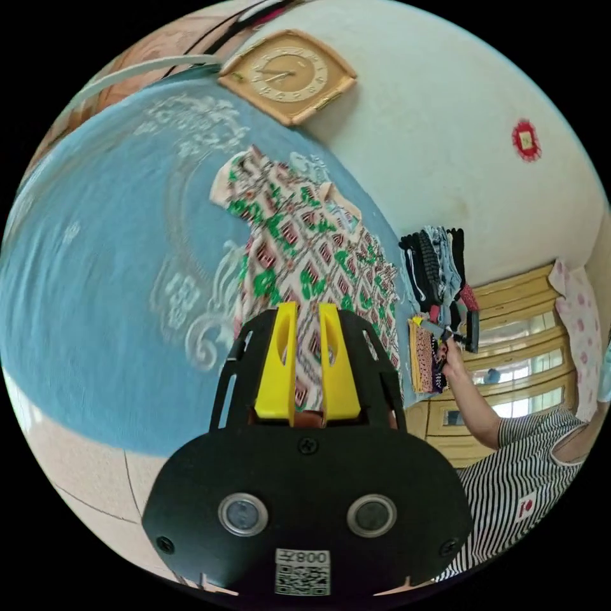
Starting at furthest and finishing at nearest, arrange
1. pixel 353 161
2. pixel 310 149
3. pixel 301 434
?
pixel 353 161, pixel 310 149, pixel 301 434

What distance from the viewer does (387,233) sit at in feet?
2.758

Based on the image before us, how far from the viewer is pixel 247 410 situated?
0.060m

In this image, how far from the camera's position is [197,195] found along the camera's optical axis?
0.663 ft

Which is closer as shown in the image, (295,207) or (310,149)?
(295,207)

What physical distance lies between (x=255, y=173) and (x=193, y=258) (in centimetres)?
21.7

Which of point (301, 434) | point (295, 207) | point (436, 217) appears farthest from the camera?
point (436, 217)

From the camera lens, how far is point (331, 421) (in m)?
0.061

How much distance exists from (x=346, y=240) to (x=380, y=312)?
0.249 metres

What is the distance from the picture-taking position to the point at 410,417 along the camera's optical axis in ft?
5.030

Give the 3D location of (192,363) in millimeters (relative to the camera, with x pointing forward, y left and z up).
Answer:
(167, 127, -59)

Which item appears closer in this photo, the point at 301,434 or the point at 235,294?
the point at 301,434

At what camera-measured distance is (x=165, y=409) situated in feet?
0.432

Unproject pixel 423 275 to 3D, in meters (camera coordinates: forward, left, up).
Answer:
(0.842, -0.623, 0.188)

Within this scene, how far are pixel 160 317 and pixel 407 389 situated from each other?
784 millimetres

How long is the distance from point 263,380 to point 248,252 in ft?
0.717

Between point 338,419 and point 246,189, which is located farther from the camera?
point 246,189

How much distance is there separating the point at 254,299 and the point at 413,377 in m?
0.726

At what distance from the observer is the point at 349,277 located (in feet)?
1.463

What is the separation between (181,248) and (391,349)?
1.971ft

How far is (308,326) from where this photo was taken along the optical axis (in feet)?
0.993

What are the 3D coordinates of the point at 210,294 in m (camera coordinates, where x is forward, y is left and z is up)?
(0.199, 0.120, 0.019)

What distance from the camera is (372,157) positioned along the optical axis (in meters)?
0.616
